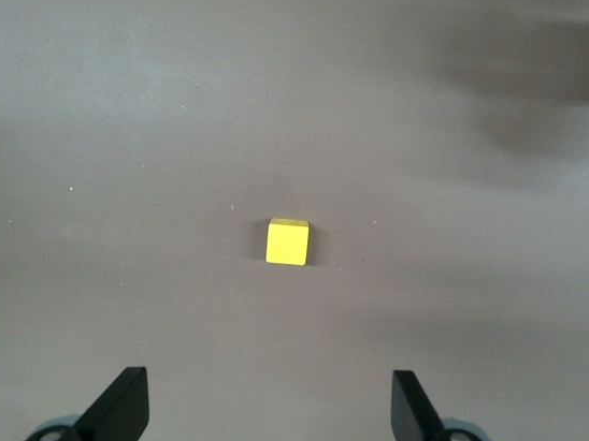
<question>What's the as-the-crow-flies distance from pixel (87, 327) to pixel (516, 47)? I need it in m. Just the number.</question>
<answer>0.694</answer>
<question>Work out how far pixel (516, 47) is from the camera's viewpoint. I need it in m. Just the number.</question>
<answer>0.511</answer>
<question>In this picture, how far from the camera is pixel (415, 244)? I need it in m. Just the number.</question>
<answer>0.559</answer>
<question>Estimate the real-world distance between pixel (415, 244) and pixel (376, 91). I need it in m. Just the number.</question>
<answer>0.207</answer>
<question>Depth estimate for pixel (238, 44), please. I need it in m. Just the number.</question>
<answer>0.529</answer>
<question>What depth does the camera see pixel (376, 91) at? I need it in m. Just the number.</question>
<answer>0.529</answer>
